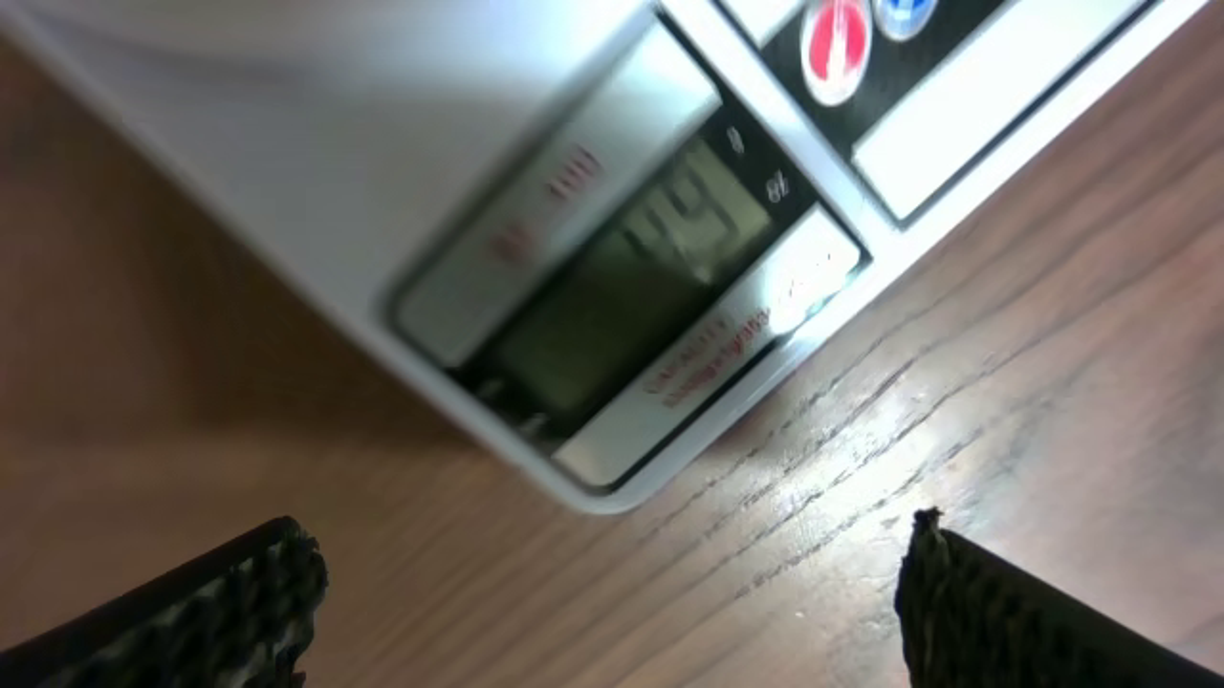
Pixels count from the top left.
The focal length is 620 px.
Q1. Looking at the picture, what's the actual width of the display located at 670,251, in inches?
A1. About 0.8 in, judging by the image.

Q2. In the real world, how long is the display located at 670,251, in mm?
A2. Around 51 mm long.

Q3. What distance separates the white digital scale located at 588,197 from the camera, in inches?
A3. It's about 4.1 in away.

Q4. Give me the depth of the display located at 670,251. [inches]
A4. 4.2 in, roughly.

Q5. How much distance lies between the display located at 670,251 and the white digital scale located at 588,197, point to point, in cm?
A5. It's about 1.7 cm.

